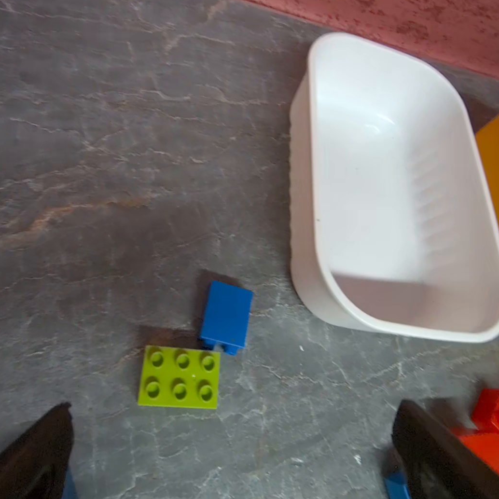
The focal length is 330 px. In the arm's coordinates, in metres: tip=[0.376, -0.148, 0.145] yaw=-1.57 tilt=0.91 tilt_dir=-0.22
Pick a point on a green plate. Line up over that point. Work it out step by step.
Green plate: at (180, 376)
Spot straight below the gripper: (178, 405)
Error right in the image: about 0.000 m
Error up in the image: about 0.016 m
Image right, in the arm's axes = (cos(yaw), sin(yaw)) = (cos(-1.57), sin(-1.57)) = (0.001, -1.000)
Image up, in the arm's axes = (-sin(yaw), cos(yaw)) = (1.000, 0.001)
Move = error right * image right + error up * image up = 0.000 * (0.001, -1.000) + 0.016 * (1.000, 0.001) = (0.016, 0.000) m
New position = tip + move = (0.376, -0.148) + (0.016, 0.000) = (0.392, -0.148) m
Distance to move = sqrt(0.016^2 + 0.000^2) = 0.016 m
Lined up before the move (within 0.02 m)? 0.016 < 0.02, so yes
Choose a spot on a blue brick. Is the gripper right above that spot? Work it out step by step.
Blue brick: at (226, 318)
Spot straight below the gripper: (178, 405)
Error right in the image: about 0.030 m
Error up in the image: about 0.051 m
Image right, in the arm's axes = (cos(yaw), sin(yaw)) = (cos(-1.57), sin(-1.57)) = (0.001, -1.000)
Image up, in the arm's axes = (-sin(yaw), cos(yaw)) = (1.000, 0.001)
Move = error right * image right + error up * image up = 0.030 * (0.001, -1.000) + 0.051 * (1.000, 0.001) = (0.051, -0.030) m
New position = tip + move = (0.376, -0.148) + (0.051, -0.030) = (0.427, -0.178) m
Distance to move = sqrt(0.051^2 + (-0.030)^2) = 0.059 m
Lined up (within 0.02 m)? 0.059 >= 0.02, so no
